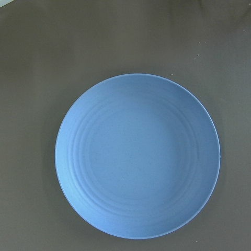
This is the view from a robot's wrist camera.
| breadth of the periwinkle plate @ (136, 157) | 22.9 centimeters |
